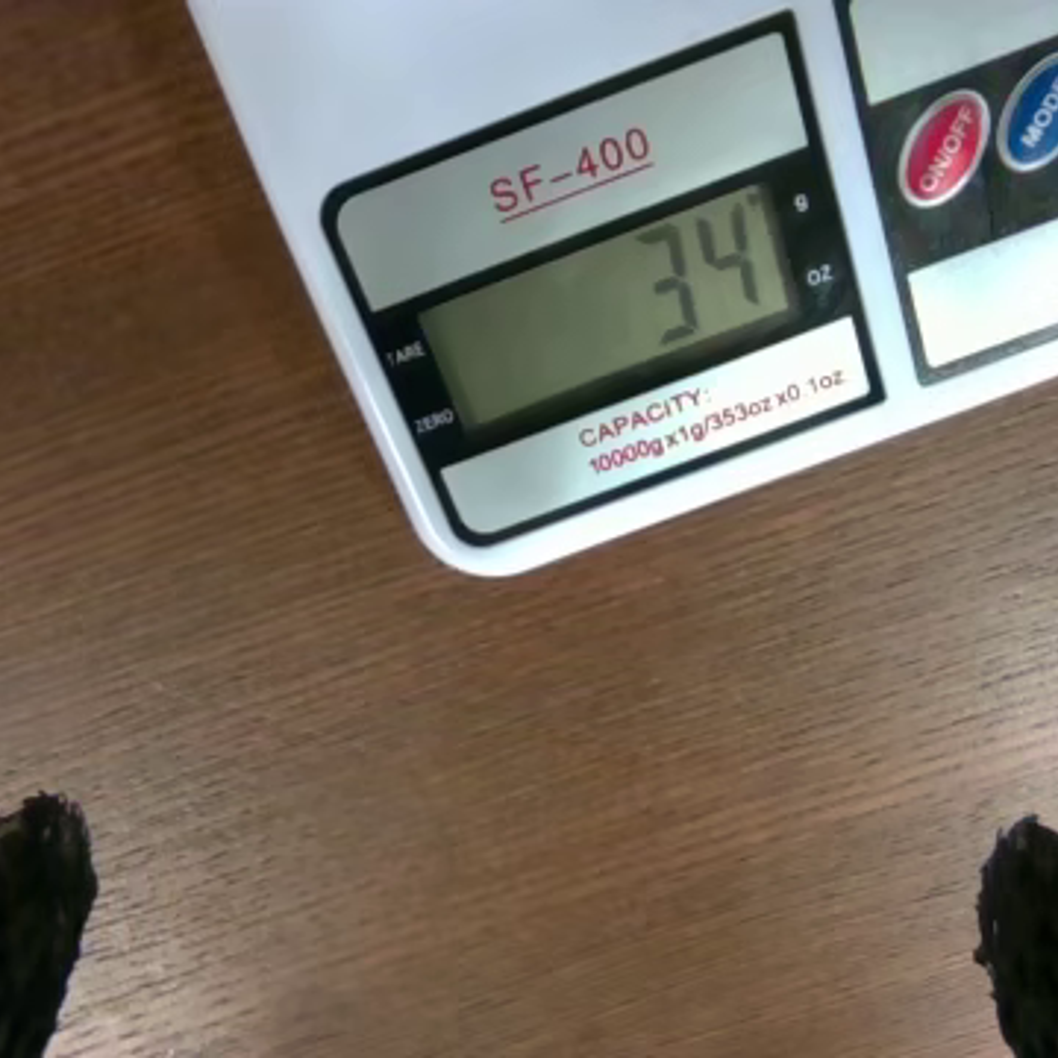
Q1. The scale at (706,236) is where the red button at (947,142) has to end up. Which way does it move, left or right?
A1. Left

Q2. Is the width of the red button at (947,142) larger than 2.2 cm?
A2. No

